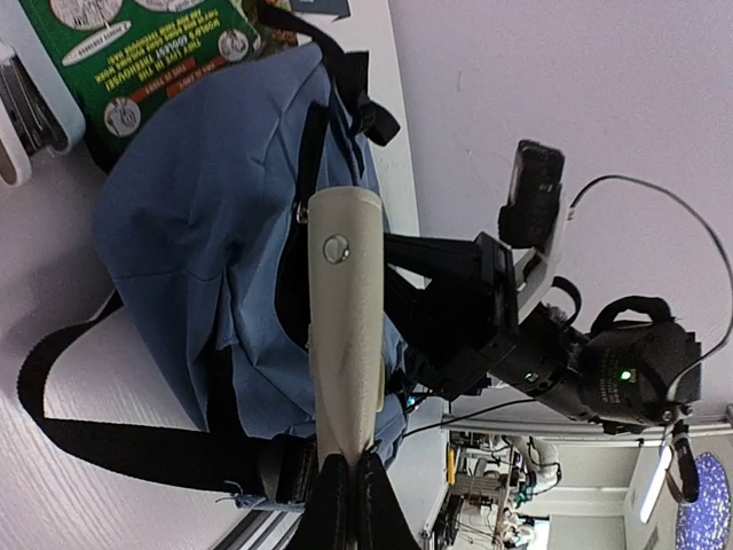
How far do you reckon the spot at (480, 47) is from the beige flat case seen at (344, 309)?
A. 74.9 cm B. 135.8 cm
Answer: A
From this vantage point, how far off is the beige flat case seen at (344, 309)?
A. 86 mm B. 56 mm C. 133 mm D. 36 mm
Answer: A
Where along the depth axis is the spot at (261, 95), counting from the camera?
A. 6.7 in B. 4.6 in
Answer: A
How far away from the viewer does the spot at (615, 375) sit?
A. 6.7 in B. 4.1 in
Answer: A
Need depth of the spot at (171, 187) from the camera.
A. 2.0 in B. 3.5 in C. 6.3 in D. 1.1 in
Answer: C
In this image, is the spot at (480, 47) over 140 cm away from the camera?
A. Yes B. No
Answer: B
